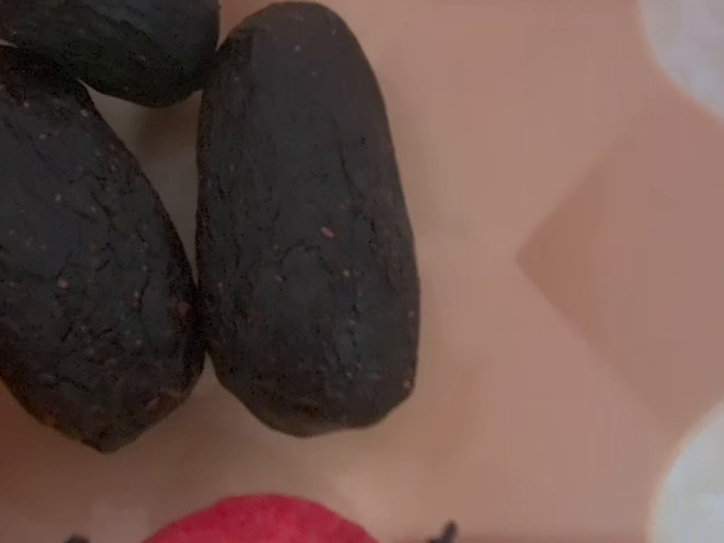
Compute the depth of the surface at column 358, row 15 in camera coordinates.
17.3 centimeters
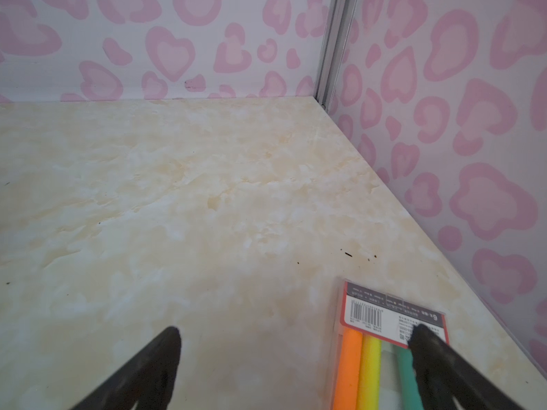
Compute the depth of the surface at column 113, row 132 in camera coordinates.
34.5 centimeters
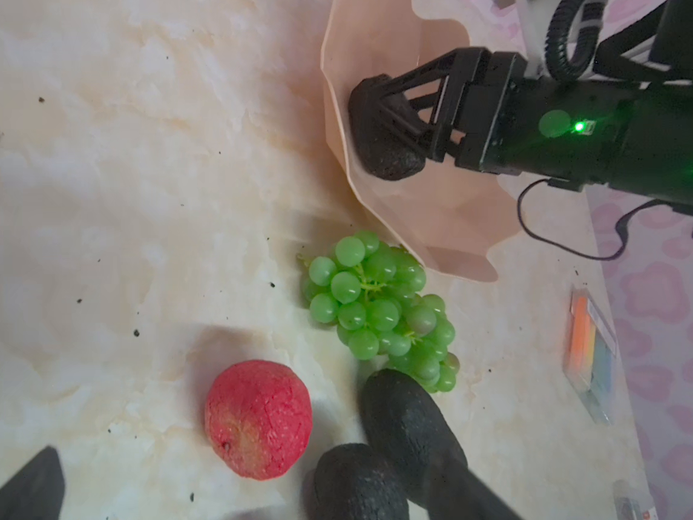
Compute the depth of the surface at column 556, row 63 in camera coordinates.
26.7 centimeters
